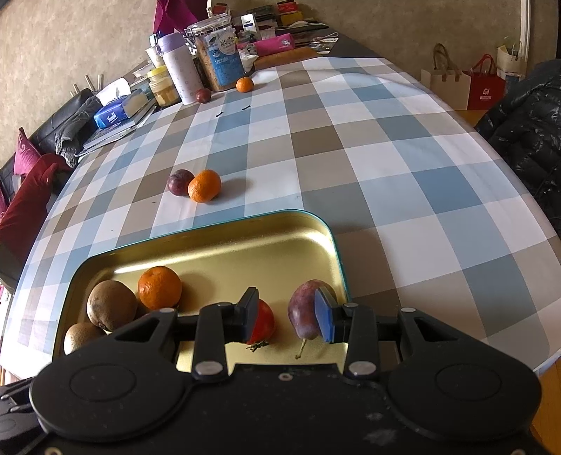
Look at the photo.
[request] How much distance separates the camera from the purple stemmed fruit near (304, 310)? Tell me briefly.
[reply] Approximately 14.8 cm.
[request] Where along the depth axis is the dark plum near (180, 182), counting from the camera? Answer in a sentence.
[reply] It's 29.9 cm away.
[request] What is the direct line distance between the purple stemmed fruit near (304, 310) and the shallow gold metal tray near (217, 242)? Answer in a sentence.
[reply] That's roughly 12.5 cm.
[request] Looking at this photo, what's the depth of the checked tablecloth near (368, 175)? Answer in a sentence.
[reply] It's roughly 27.4 cm from the lens.
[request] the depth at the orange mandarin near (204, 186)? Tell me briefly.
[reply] 27.9 cm from the camera.
